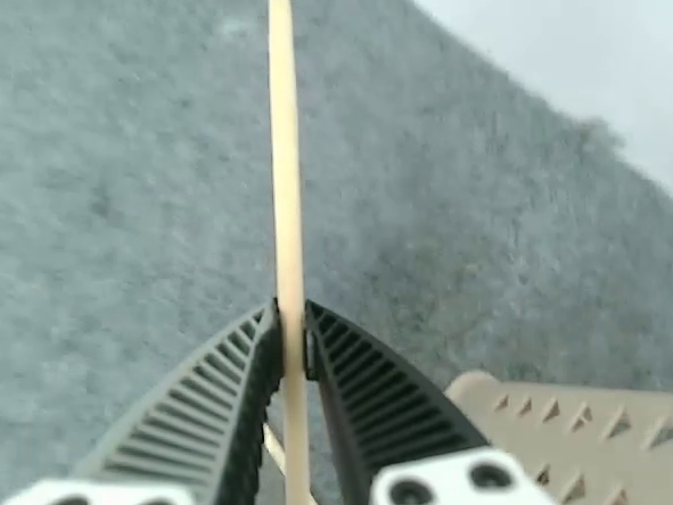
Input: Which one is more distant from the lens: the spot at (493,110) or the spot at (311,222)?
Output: the spot at (493,110)
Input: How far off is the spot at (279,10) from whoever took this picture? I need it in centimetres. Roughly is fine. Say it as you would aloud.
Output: thirteen centimetres
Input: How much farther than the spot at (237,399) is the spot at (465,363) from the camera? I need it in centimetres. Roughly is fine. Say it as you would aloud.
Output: eighteen centimetres
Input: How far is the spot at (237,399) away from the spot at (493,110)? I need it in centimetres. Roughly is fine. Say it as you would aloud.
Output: twenty-seven centimetres
